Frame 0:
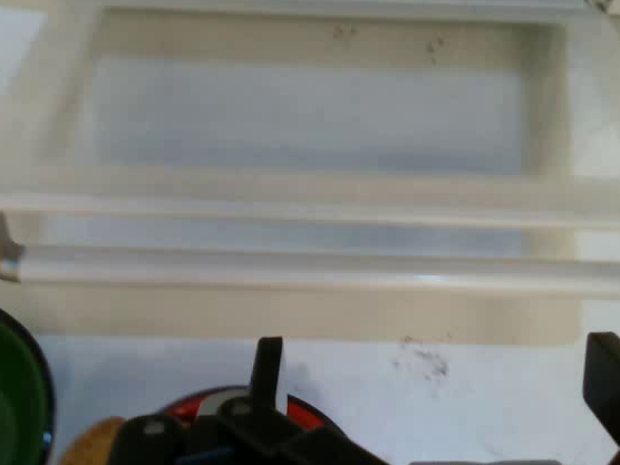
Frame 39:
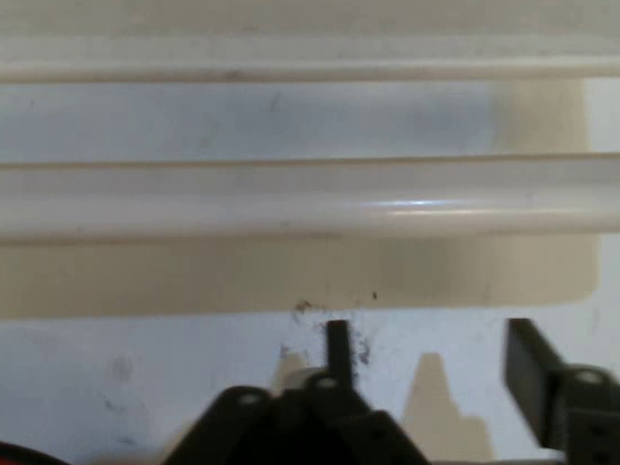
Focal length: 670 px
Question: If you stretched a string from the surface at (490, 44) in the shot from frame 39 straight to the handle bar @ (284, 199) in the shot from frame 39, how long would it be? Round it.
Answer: around 6 centimeters

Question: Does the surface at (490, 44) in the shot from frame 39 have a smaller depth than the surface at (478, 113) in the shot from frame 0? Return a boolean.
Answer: true

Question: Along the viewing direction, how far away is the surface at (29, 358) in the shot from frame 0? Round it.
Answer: around 40 centimeters

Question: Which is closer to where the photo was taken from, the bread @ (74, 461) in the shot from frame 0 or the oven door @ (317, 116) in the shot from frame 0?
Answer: the bread

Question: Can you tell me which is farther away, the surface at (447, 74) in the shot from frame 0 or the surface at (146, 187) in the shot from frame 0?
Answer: the surface at (447, 74) in the shot from frame 0

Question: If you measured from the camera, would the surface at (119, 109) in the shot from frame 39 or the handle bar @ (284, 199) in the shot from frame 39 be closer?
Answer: the handle bar @ (284, 199) in the shot from frame 39

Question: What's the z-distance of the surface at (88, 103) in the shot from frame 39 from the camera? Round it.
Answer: around 27 centimeters

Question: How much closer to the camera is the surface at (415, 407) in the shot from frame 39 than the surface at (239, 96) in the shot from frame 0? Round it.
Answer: 26 centimeters

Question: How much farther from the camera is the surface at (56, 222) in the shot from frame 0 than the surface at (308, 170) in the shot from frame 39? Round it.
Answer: 30 centimeters

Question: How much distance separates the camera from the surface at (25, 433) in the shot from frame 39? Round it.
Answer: around 24 centimeters

